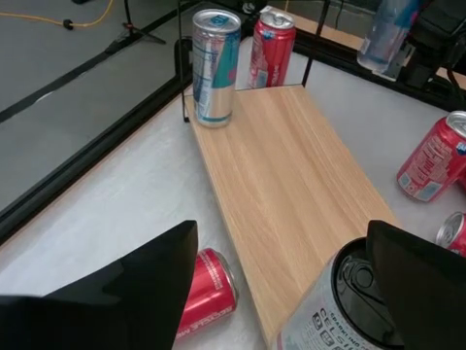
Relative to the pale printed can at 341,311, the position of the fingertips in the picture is higher.
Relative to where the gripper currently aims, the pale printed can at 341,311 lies 29 mm to the right and 46 mm down.
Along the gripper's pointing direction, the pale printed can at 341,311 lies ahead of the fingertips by 12 mm.
